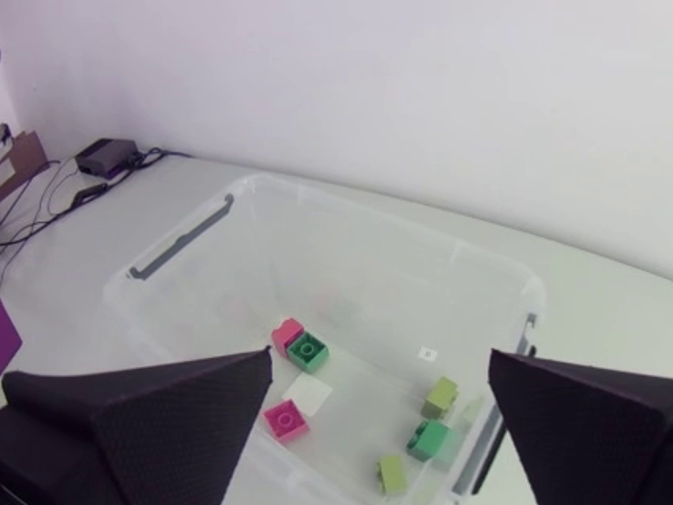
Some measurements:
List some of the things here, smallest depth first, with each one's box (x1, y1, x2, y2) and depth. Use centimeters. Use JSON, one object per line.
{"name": "green toy block", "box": [377, 454, 407, 496], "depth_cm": 26.8}
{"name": "green toy block", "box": [407, 420, 450, 462], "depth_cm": 28.7}
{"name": "pink toy block", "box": [263, 399, 309, 445], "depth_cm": 31.0}
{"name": "green toy block", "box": [421, 377, 458, 420], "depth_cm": 31.4}
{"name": "green toy block", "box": [287, 332, 329, 374], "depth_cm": 37.5}
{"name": "pink toy block", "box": [271, 318, 304, 358], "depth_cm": 37.6}

